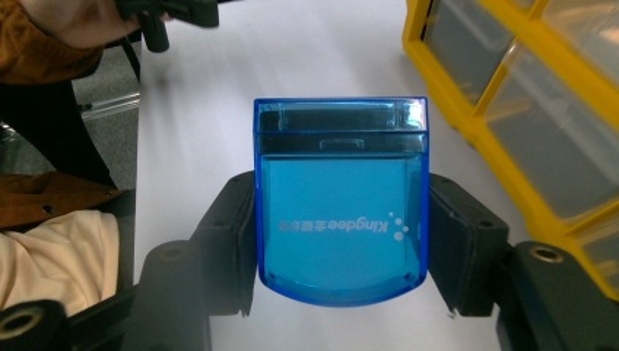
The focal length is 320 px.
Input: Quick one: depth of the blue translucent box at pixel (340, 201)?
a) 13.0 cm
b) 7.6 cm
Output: b
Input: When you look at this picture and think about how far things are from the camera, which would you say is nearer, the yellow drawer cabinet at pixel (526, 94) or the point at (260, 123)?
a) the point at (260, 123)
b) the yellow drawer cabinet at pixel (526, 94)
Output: a
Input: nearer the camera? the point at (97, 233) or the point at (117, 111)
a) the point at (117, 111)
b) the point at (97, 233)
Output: b
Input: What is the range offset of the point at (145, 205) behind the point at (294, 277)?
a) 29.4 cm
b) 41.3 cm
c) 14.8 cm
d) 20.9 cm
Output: d
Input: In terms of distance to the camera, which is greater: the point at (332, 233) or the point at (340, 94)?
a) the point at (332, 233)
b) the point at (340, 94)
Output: b
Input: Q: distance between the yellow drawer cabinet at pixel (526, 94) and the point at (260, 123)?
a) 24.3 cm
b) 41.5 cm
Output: a
